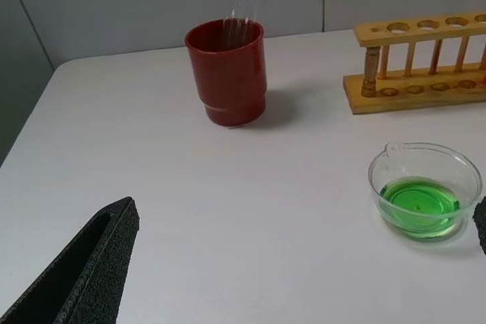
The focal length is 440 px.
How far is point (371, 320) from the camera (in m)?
0.310
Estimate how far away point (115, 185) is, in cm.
43.1
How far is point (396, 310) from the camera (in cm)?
31.4
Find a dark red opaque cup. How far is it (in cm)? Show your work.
Location: (228, 69)
Endpoints: (194, 74), (264, 70)
Span in pixels = √((264 - 194)² + (74 - 70)²) = 70 px
True span ≈ 7.4 cm
Distance = focal length × true span / span in pixels = 440 × 7.4 / 70 = 46.5 cm
